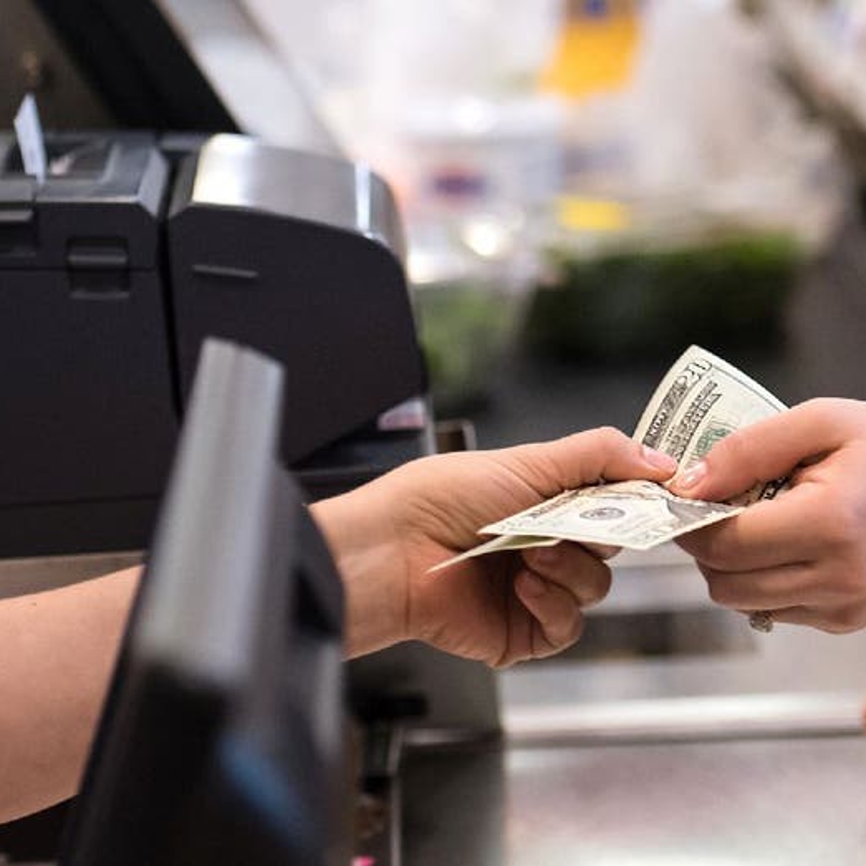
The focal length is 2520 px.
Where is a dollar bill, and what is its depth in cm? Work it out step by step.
Position in the image: (649, 505)
Opposite edges: (434, 568), (765, 389)
Size in pixels = sqrt((765 - 434)^2 + (568 - 389)^2) = 376 px
Physical size: about 14.4 cm
Distance = focal length * physical size / size in pixels = 2520 * 14.4 / 376 = 96.5 cm
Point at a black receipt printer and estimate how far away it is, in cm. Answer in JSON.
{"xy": [48, 335], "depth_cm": 113.7}
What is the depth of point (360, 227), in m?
1.12
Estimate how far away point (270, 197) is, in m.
1.14
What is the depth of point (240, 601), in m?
0.66
